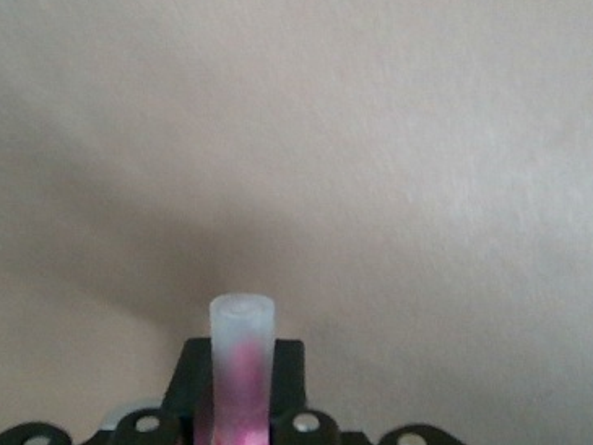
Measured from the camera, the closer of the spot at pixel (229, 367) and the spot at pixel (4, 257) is the spot at pixel (229, 367).
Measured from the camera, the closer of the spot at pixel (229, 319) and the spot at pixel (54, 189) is the spot at pixel (229, 319).
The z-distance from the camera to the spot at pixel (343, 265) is 0.197 m.
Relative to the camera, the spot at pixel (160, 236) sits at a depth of 0.191 m.
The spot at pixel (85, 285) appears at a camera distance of 0.194 m.
